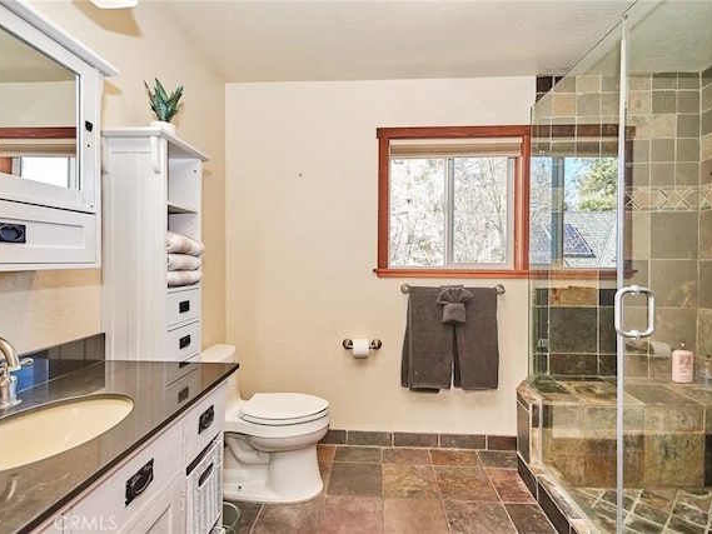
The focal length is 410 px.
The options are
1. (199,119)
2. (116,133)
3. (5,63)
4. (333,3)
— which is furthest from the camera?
(199,119)

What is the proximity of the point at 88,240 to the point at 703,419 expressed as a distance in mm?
2658

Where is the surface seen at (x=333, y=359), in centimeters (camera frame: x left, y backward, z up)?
(15, -264, -60)

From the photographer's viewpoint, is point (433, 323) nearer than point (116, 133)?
No

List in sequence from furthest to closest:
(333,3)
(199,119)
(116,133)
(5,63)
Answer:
1. (199,119)
2. (333,3)
3. (116,133)
4. (5,63)

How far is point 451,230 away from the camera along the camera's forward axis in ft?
8.75

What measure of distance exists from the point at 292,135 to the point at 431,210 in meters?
1.03

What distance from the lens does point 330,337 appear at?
264 centimetres

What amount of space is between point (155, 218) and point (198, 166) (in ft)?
1.40

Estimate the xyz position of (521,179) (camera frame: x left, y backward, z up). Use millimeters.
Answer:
(-1035, -2582, 550)

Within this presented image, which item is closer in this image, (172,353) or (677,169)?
(172,353)

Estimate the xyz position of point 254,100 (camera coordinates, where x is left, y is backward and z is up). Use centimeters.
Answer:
(66, -264, 109)

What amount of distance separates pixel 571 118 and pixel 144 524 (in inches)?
106

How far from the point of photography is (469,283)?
258cm

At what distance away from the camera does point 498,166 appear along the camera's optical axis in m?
2.65

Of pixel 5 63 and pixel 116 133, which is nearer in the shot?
pixel 5 63

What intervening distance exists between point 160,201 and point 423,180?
1.71m

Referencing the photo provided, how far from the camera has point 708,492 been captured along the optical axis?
74.9 inches

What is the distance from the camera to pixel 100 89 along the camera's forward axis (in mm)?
1252

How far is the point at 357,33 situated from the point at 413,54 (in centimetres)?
38

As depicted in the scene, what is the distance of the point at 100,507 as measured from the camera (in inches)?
29.5

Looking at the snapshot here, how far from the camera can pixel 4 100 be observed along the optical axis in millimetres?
991

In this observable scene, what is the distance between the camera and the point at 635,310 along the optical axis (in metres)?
1.98
